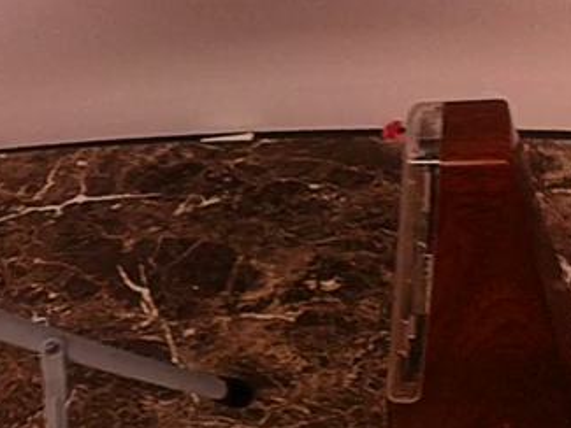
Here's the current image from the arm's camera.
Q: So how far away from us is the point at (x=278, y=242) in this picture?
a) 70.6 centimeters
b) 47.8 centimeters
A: b
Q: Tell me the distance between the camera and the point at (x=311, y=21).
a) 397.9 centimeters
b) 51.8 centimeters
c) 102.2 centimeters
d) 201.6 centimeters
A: b
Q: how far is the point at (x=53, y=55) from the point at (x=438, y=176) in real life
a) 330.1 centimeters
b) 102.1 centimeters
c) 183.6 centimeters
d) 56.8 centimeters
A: d
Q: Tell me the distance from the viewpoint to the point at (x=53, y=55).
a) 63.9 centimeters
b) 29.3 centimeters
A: a
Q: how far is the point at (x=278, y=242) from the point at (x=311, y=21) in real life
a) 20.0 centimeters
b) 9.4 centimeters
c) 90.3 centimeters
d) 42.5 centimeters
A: a
